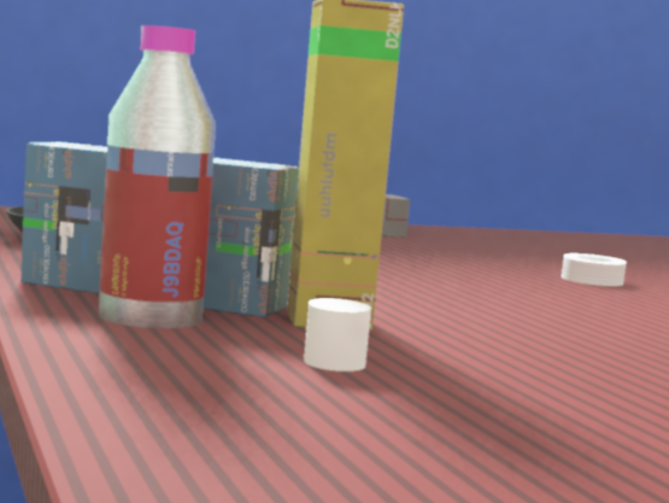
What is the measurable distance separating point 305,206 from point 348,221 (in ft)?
0.090

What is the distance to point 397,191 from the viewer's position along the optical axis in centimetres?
150.1

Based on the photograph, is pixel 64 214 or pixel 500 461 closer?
pixel 500 461

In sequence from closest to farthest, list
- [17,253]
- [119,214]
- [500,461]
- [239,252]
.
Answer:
[500,461], [119,214], [239,252], [17,253]

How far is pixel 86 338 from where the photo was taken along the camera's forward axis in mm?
583

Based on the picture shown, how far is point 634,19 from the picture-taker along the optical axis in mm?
1593

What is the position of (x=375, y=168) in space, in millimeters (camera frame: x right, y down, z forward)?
(24, -49, 656)

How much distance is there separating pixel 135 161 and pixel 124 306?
8.2 centimetres

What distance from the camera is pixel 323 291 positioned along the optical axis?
0.661 metres

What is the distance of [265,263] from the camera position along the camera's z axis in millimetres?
676

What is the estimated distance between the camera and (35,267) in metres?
0.720

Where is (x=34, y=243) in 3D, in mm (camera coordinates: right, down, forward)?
(-195, -6, 718)

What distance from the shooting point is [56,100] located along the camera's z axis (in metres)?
1.320

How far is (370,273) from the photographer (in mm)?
664

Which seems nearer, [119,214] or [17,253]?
[119,214]

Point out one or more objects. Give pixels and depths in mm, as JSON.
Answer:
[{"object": "box", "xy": [344, 152], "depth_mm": 651}, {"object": "cylinder", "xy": [336, 334], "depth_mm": 560}, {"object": "bottle", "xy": [158, 189], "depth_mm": 612}]

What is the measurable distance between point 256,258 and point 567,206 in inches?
39.38

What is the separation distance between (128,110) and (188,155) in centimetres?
4.1
